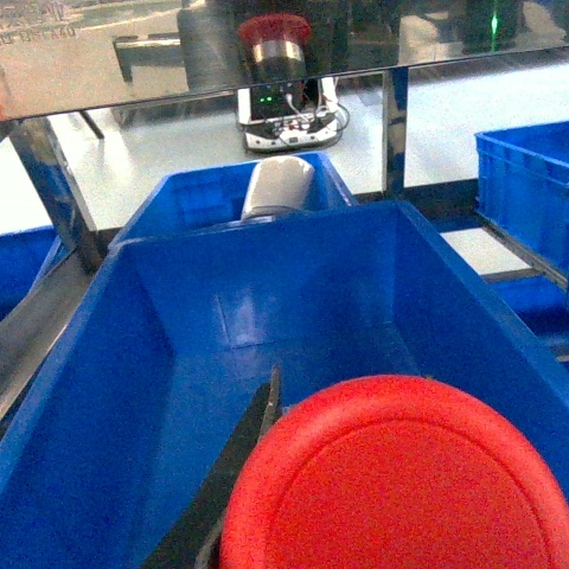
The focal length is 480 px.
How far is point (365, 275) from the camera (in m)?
0.612
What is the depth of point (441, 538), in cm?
6.6
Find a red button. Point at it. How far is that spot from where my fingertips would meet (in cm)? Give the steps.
Where the fingertips would meet: at (346, 402), depth ~ 10.0 cm
Red button: at (401, 473), depth ~ 6.0 cm
Ahead = object depth - fingertip depth = 6.0 - 10.0 = -4.0 cm
Right of the fingertips ~ 0.3 cm
Down from the fingertips ~ 0.0 cm
Total distance = sqrt(ahead**2 + right**2 + down**2) = sqrt((-4.0)**2 + 0.3**2 + 0.0**2) = 4.0 cm
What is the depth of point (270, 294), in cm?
61.6
